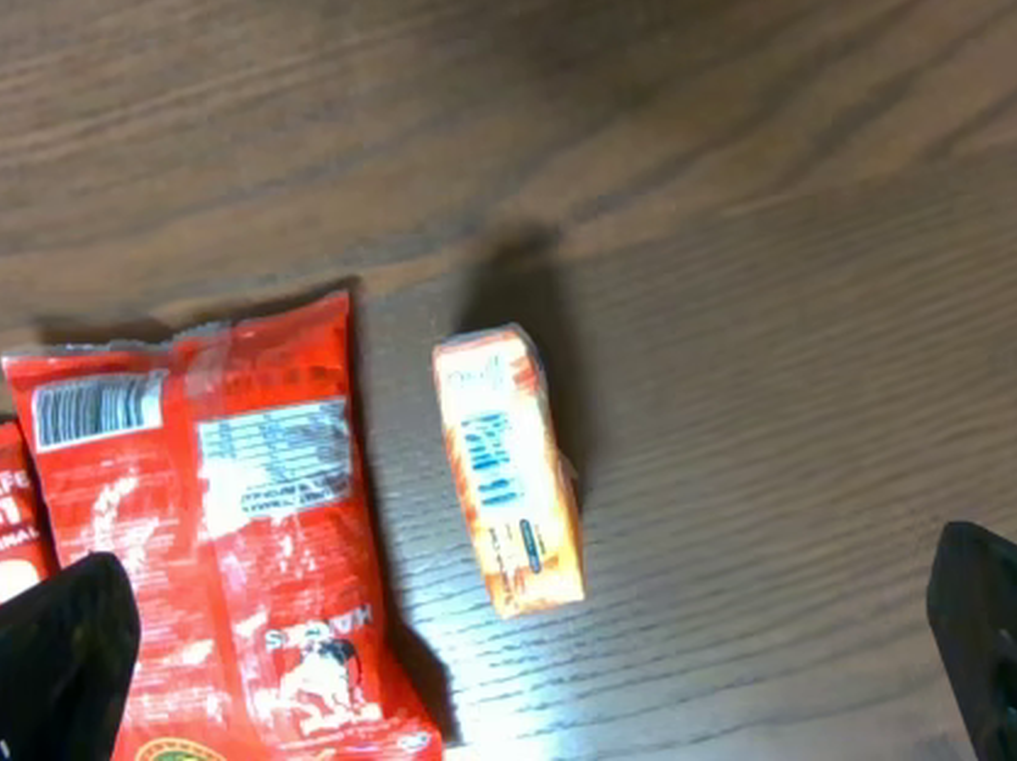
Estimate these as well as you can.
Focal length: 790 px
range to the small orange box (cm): 20.8
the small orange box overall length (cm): 7.6
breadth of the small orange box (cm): 2.8
